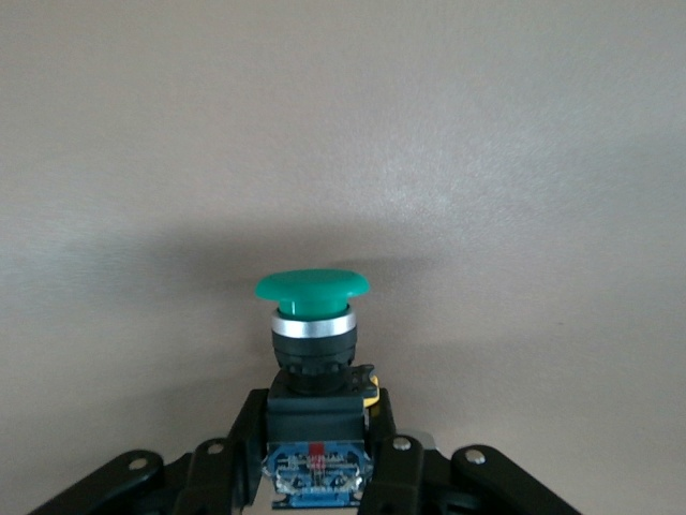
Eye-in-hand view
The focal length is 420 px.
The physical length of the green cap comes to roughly 37 mm.
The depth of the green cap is 136 mm.
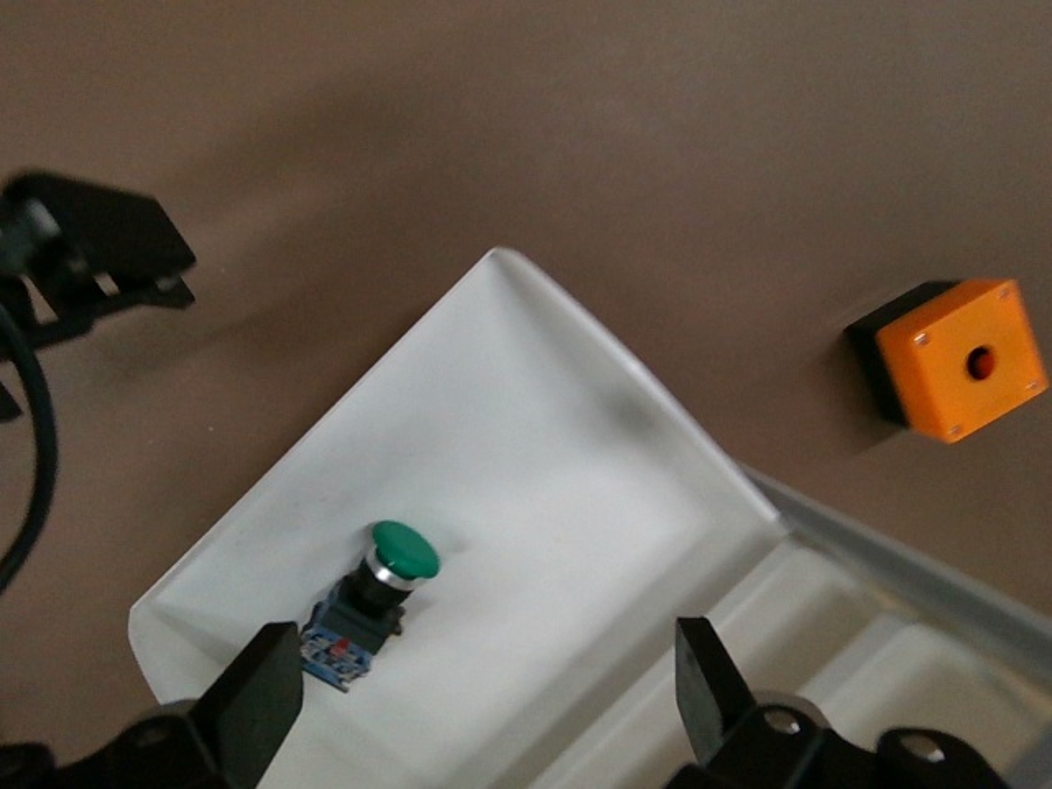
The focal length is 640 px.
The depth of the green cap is 309 mm.
